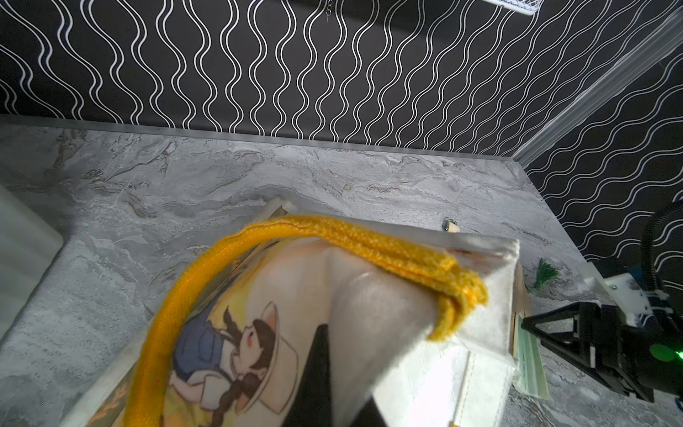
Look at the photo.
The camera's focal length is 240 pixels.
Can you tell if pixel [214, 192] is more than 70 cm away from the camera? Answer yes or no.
no
